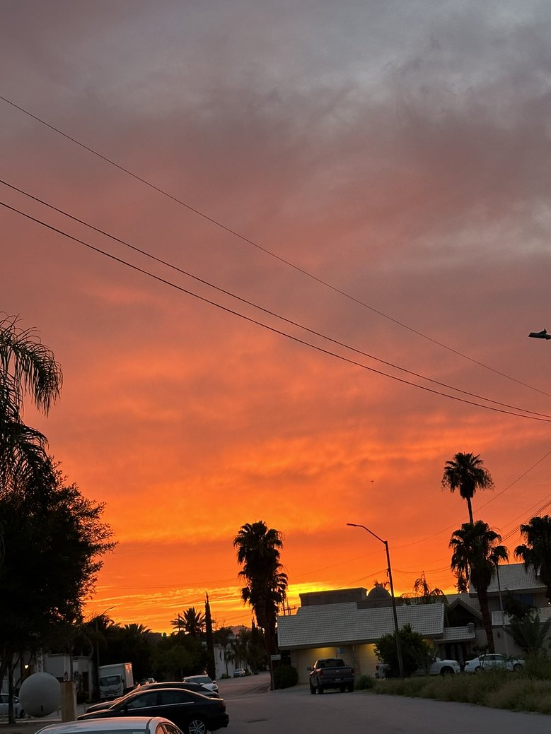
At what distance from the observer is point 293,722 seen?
27173 millimetres

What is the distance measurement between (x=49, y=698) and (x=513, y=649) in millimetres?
37972

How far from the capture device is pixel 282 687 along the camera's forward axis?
65863 millimetres

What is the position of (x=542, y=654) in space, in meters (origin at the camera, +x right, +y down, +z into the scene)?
(9.47, 10.20, 31.46)

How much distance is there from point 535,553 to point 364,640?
14.1 m

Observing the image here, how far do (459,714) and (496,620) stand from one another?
177ft

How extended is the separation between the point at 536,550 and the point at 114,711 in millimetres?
45202

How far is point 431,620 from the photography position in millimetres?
66364

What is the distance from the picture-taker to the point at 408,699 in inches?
1400

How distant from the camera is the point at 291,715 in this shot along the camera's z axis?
3074cm

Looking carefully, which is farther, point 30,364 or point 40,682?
point 40,682

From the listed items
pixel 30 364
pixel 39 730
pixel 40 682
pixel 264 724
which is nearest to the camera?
pixel 39 730

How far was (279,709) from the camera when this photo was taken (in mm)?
35261

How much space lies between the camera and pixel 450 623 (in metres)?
76.2

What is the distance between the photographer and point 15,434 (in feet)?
53.3

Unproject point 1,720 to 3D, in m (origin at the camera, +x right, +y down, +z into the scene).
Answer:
(-16.41, 21.20, 53.32)

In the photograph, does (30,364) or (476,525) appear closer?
(30,364)

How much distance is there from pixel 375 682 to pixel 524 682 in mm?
25225

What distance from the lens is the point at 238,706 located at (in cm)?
4172

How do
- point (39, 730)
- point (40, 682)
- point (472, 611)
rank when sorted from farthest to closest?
point (472, 611)
point (40, 682)
point (39, 730)

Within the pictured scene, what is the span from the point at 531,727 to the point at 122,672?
1608 inches

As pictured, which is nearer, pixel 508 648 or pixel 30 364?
pixel 30 364

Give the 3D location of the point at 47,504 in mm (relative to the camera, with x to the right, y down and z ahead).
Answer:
(-4443, 2692, 17385)
